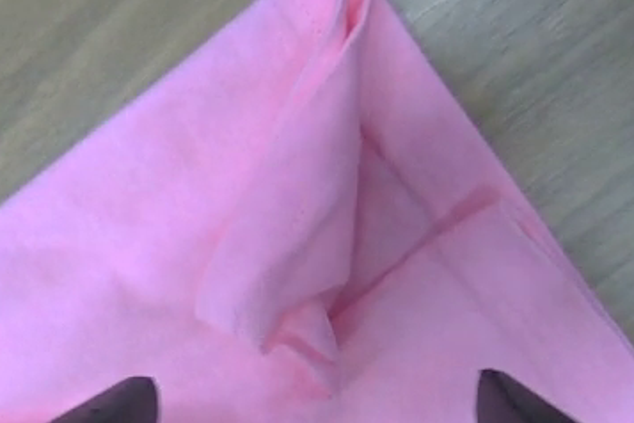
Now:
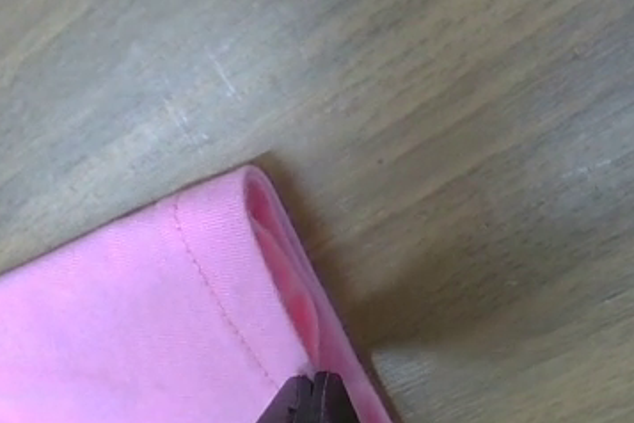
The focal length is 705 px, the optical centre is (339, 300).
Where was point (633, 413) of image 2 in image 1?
[558, 193]
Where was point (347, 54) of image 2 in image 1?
out of view
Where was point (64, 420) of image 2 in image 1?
[74, 290]
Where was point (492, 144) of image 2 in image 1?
out of view
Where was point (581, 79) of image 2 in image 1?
out of view
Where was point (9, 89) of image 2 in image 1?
out of view
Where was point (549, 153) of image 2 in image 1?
out of view
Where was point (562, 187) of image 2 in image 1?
out of view
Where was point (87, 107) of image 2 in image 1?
out of view
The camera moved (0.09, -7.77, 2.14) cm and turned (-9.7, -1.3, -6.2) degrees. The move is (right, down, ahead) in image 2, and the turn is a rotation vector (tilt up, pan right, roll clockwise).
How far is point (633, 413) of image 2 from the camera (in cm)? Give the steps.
Same point in image 1: (558, 193)
Lens distortion: small
With the camera's turn undone = (558, 193) rotated by (9.7, 1.3, 6.2) degrees = (602, 92)
Shift in y = 92 - 413 = -321 px
Pixels from centre = 92 - 300 = -208 px
Depth = (focal length · move down - pixels from centre · move ahead) / shift = (705 · (-7.77) - (-208) · 2.14) / (-321) = (-5477.85 - (-445.12)) / (-321) = -5032.73 / (-321) = 15.7 cm
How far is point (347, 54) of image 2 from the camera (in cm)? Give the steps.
Same point in image 1: out of view, so can't triangulate
Depth ≈ 13.3 cm
